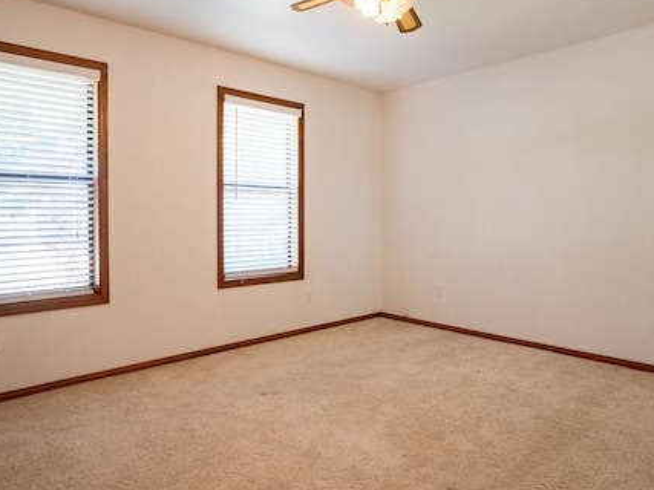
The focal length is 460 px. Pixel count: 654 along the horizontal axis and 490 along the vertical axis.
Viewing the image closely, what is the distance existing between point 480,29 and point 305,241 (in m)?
2.48

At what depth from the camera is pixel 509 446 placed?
93.1 inches

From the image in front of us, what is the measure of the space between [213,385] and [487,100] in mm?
3498

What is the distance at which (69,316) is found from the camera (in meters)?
3.25

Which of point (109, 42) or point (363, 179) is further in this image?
point (363, 179)

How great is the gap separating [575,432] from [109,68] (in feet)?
12.6

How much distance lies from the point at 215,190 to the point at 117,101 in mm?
1016

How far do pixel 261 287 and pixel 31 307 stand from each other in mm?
1815

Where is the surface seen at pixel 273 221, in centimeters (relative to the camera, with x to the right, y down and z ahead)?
(-52, -24, 445)

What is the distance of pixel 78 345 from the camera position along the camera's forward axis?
3295 millimetres

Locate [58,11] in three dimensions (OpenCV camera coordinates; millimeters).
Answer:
(-1843, -1611, 3091)

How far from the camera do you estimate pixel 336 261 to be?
195 inches

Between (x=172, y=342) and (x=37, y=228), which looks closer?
(x=37, y=228)

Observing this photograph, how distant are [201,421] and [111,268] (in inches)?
55.7

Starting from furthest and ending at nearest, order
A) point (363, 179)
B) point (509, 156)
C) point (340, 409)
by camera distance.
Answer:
point (363, 179)
point (509, 156)
point (340, 409)

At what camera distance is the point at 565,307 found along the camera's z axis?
154 inches

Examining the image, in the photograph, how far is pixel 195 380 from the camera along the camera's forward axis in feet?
10.9

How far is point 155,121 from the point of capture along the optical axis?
11.7 feet

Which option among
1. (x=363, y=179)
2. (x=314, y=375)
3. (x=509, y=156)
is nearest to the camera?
(x=314, y=375)

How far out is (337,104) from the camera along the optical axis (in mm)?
4869

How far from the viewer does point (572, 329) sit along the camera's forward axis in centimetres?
389

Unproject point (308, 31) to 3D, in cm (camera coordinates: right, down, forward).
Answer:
(-14, -165, 342)

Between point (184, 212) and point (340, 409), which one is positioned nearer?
point (340, 409)
